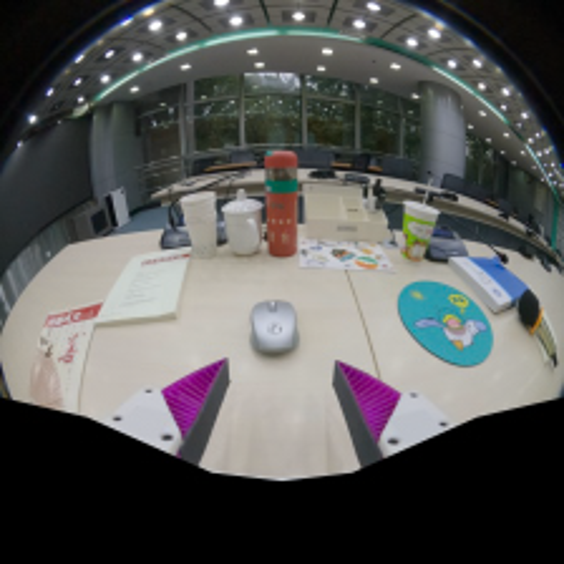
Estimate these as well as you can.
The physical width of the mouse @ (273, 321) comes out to five centimetres.
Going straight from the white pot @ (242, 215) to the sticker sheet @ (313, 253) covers eighteen centimetres.
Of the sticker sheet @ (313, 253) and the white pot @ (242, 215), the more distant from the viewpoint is the sticker sheet.
